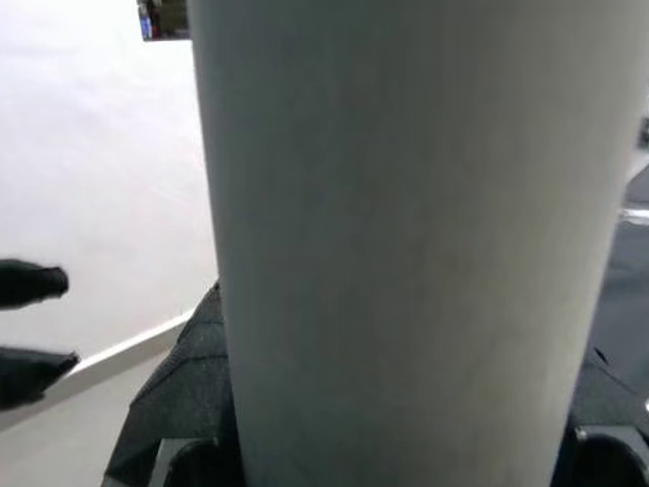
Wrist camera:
farther object (the surface at (440, 48) | the surface at (188, 374))	The surface at (188, 374)
the surface at (383, 220) depth from viewpoint	5 centimeters
distance from the surface at (465, 162) to the surface at (233, 360)	3 centimeters
the surface at (465, 162) depth from viewpoint	4 centimeters
the surface at (233, 410) range from camera	6 centimeters
the surface at (233, 360) distance from lens	6 centimeters
